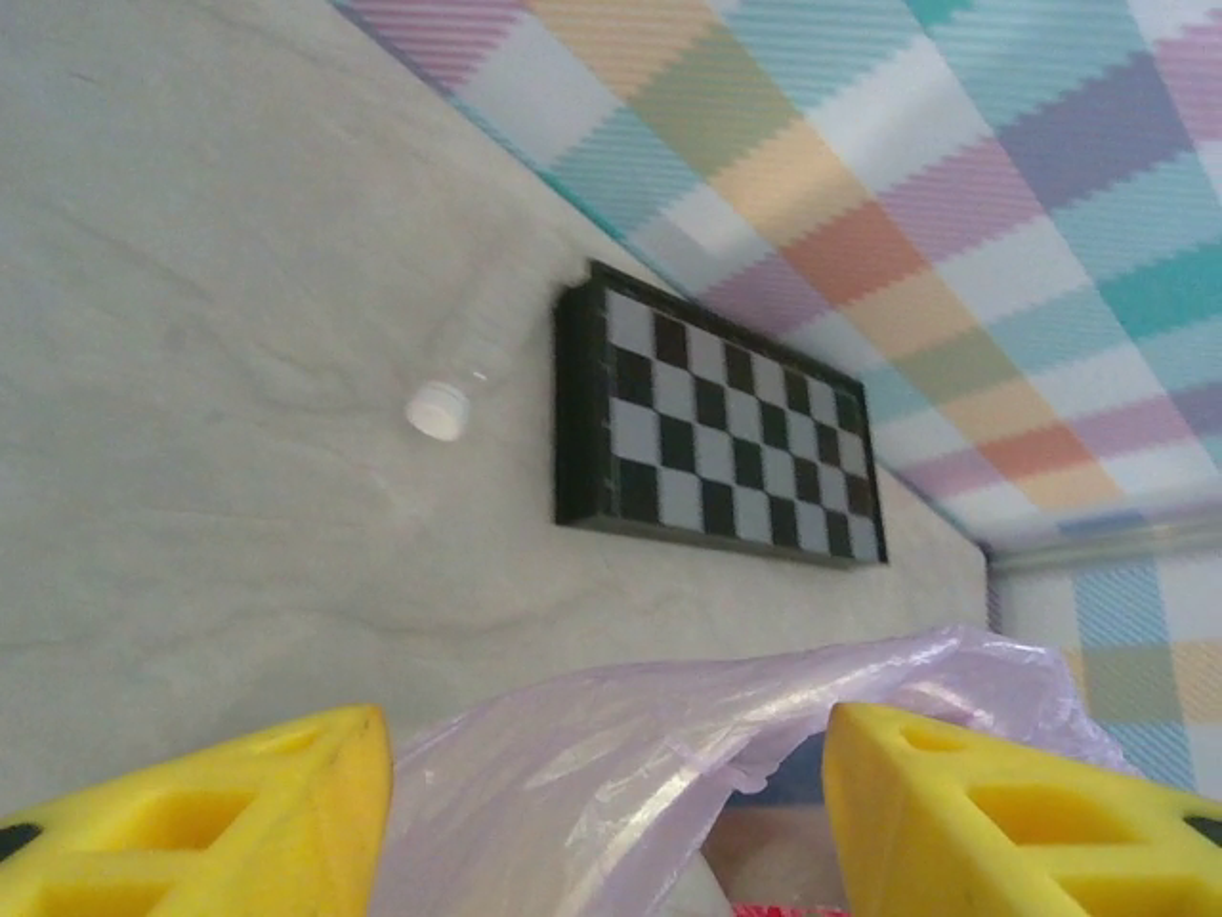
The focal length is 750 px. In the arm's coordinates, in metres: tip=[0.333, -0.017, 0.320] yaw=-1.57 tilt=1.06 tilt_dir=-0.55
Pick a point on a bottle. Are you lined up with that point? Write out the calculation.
Bottle: at (482, 335)
Going straight down, the gripper lands at: (96, 760)
Offset right in the picture: about 0.161 m
Offset up in the picture: about 0.256 m
Picture right, in the arm's axes = (cos(yaw), sin(yaw)) = (cos(-1.57), sin(-1.57)) = (0.001, -1.000)
Picture up, in the arm's axes = (-sin(yaw), cos(yaw)) = (1.000, 0.001)
Move = offset right * picture right + offset up * picture up = 0.161 * (0.001, -1.000) + 0.256 * (1.000, 0.001) = (0.256, -0.161) m
Target = tip + move = (0.333, -0.017) + (0.256, -0.161) = (0.589, -0.178) m
Length of the move = sqrt(0.256^2 + (-0.161)^2) = 0.302 m
Lined up (within 0.02 m)? 0.302 >= 0.02, so no
